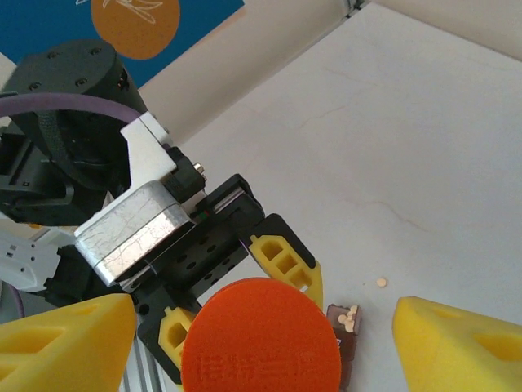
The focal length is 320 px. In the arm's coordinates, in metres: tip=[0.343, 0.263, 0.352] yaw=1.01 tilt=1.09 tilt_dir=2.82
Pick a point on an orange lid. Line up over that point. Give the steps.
Orange lid: pixel (259, 336)
Where the gripper would land: (273, 316)
Gap right in the image ≈ -0.005 m
Gap up in the image ≈ -0.005 m
Image right, in the arm's axes = (cos(yaw), sin(yaw)) = (cos(1.01), sin(1.01)) = (0.532, 0.847)
Image up, in the arm's axes = (-sin(yaw), cos(yaw)) = (-0.847, 0.532)
Move = gap right × image right + gap up × image up = -0.005 × (0.532, 0.847) + (-0.005) × (-0.847, 0.532) = (0.002, -0.007) m
New position = tip + move = (0.343, 0.263) + (0.002, -0.007) = (0.345, 0.256) m
Length of the move = √(0.002² + (-0.007)²) = 0.007 m
Already lined up (within 0.02 m)? 0.007 < 0.02, so yes
